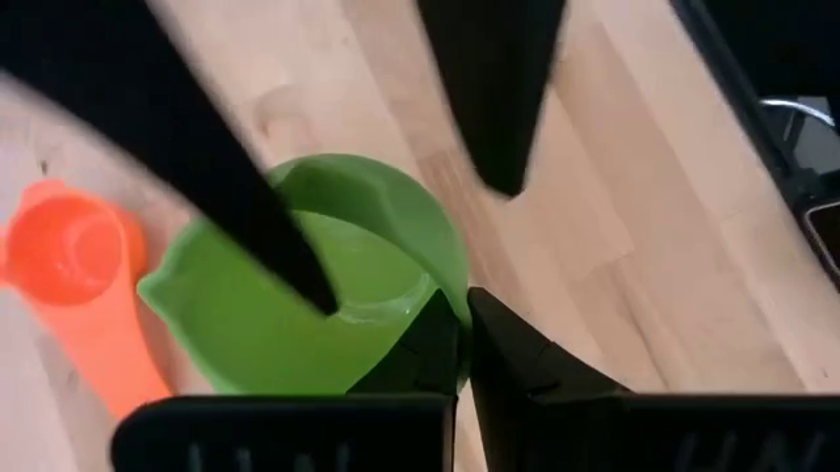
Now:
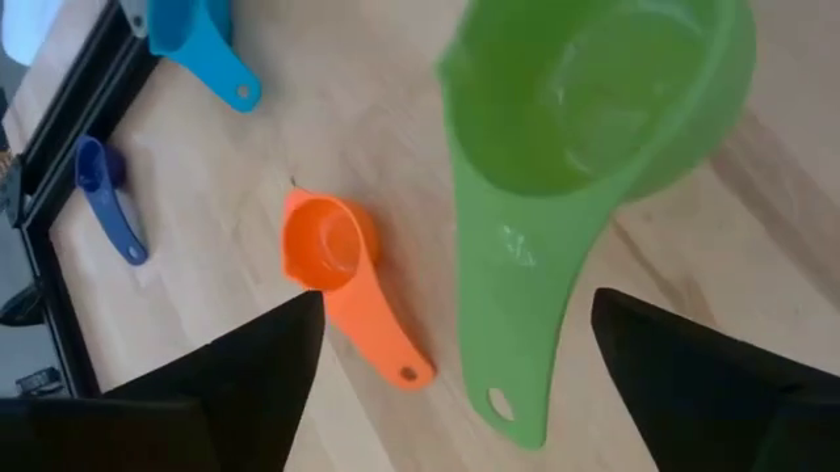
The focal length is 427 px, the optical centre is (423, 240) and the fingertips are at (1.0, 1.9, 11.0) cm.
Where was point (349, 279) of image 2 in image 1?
[95, 296]
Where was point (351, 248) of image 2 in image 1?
[107, 259]
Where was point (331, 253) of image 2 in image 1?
[77, 261]
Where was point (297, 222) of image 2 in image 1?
[36, 216]
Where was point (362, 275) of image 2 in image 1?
[116, 296]
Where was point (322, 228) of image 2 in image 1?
[72, 229]
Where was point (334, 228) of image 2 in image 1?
[89, 232]
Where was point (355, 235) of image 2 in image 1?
[117, 246]
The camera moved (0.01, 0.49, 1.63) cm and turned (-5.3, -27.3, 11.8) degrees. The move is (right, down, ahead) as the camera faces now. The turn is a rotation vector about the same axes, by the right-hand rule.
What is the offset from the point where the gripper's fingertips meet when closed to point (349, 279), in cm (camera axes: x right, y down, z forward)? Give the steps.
Same point in image 1: (95, 296)
Lens distortion: small
Without the rotation = (95, 296) rotated by (5.3, 27.3, -11.8) degrees = (357, 283)
Shift in x = 357 - 349 = 8 px, too small to triangulate
Depth ≈ 26.2 cm
Right of the camera = (x - centre x) · depth / focal length = (349 - 423) · 26.2 / 427 = -4.5 cm
Down from the camera = (y - centre y) · depth / focal length = (279 - 240) · 26.2 / 427 = 2.4 cm
From the fingertips = (right, down, depth) - fingertips = (-4.5, 2.4, 26.2) - (1.0, 1.9, 11.0) = (-5.5, 0.5, 15.2) cm
Between the fingers? no
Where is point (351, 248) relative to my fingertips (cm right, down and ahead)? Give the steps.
Same point in image 1: (107, 259)
Lens distortion: small
Without the rotation = (107, 259) rotated by (5.3, 27.3, -11.8) degrees = (358, 253)
Shift in x = 358 - 351 = 7 px, too small to triangulate
Depth ≈ 26.7 cm
Right of the camera = (x - centre x) · depth / focal length = (351 - 423) · 26.7 / 427 = -4.5 cm
Down from the camera = (y - centre y) · depth / focal length = (248 - 240) · 26.7 / 427 = 0.5 cm
From the fingertips = (right, down, depth) - fingertips = (-4.5, 0.5, 26.7) - (1.0, 1.9, 11.0) = (-5.5, -1.4, 15.7) cm
Between the fingers? no
